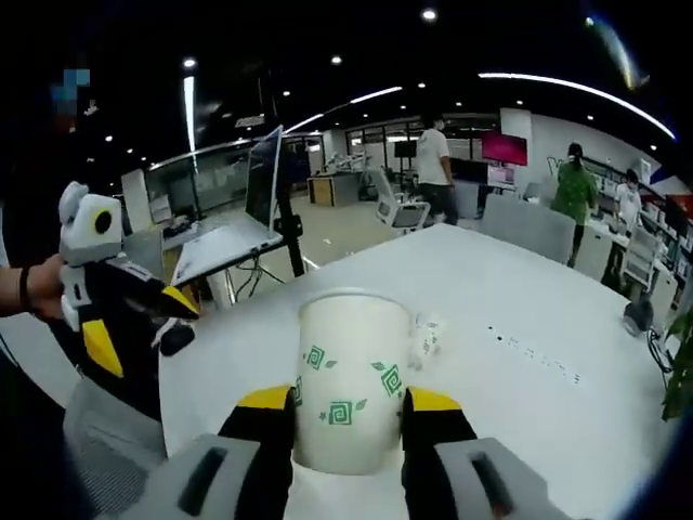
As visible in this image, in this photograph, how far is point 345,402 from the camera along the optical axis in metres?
0.08

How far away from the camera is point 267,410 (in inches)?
3.10

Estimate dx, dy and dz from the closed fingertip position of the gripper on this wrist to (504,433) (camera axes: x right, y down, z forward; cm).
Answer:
(20.6, 16.2, 7.5)

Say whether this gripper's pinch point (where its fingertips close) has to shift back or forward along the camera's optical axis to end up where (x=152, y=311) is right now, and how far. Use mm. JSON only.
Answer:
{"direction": "forward", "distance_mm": 51}

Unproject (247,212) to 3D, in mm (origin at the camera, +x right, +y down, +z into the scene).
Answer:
(-332, -214, 685)

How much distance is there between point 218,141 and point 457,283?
20.432ft

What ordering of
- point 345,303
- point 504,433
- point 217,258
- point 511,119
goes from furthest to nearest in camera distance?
point 511,119 → point 217,258 → point 504,433 → point 345,303

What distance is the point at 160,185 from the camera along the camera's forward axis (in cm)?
390.0

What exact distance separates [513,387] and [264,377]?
41.8 cm

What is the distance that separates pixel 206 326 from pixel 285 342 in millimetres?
228

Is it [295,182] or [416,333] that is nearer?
[416,333]

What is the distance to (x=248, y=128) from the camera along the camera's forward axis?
4435 millimetres

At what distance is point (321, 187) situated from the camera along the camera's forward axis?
481.7 cm

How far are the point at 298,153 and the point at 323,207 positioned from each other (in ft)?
6.51

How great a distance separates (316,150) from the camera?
553.6 centimetres

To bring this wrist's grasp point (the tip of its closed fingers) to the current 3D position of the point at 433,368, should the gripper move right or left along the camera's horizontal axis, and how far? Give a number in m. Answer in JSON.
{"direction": "right", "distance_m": 0.130}

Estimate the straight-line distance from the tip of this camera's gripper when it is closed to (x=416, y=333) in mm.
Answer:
229

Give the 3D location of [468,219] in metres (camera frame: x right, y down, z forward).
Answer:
(2.123, -1.018, 3.508)

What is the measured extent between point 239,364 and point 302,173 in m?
6.12

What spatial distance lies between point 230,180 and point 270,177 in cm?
574.2

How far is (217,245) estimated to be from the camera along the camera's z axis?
0.52 metres

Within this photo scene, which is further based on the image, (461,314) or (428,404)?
(461,314)

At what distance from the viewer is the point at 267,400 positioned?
8.5cm

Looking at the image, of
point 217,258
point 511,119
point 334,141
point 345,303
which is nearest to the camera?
point 345,303

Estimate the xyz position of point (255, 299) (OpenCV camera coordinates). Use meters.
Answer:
(-0.241, 0.058, 0.560)

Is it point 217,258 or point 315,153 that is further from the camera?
point 315,153

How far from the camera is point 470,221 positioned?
346.2 cm
